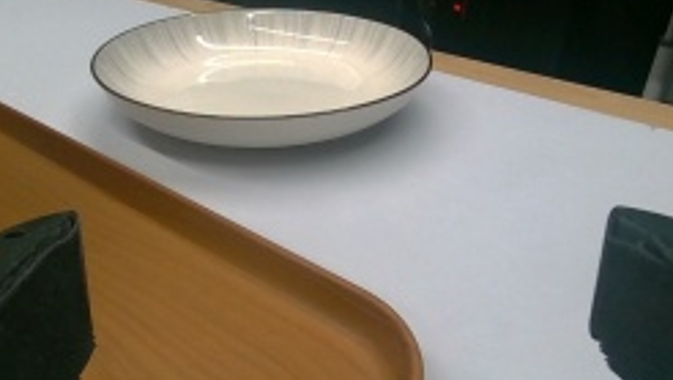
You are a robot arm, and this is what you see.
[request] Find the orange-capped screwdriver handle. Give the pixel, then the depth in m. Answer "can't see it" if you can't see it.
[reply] can't see it
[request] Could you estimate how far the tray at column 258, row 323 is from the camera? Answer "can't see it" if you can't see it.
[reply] Approx. 0.183 meters
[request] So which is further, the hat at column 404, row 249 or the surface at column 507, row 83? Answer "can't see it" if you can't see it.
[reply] can't see it
